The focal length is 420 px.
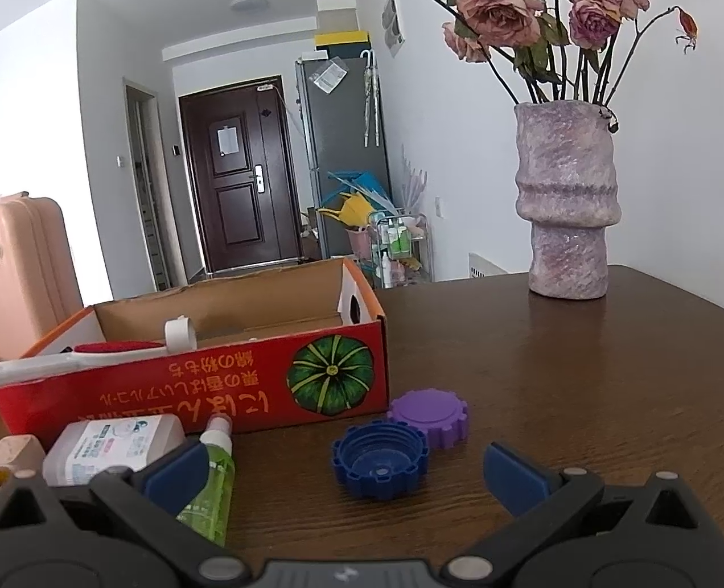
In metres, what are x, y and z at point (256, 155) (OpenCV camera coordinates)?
(-1.150, -1.573, 4.471)

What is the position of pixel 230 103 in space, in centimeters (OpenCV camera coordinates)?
(-143.5, -217.4, 427.4)

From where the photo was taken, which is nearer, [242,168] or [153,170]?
[153,170]

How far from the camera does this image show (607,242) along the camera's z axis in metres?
0.69

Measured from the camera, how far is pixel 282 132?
444.5 centimetres

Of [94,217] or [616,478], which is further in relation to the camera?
[94,217]

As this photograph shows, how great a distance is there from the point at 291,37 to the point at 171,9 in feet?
4.82

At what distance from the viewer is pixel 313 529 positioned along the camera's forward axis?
19.4cm

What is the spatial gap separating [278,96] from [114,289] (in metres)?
2.88

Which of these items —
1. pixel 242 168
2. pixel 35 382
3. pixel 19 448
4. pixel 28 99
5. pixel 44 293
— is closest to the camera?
pixel 19 448

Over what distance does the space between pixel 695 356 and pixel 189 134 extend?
495.5 centimetres

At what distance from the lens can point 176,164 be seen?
4063 mm

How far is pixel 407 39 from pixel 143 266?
2.59m

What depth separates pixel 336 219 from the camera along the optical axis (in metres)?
2.84

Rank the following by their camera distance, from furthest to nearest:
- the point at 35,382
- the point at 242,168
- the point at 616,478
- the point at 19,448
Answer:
the point at 242,168, the point at 35,382, the point at 19,448, the point at 616,478

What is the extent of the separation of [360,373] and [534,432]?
0.12 metres

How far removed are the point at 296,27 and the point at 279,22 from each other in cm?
20.1

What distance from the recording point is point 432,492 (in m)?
0.21

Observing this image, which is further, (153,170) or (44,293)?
(153,170)

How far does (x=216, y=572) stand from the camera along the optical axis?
0.161 ft

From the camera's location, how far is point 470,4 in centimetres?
29.9

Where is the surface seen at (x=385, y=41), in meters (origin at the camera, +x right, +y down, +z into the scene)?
(0.148, -1.499, 2.186)

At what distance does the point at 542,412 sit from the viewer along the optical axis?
0.27 m
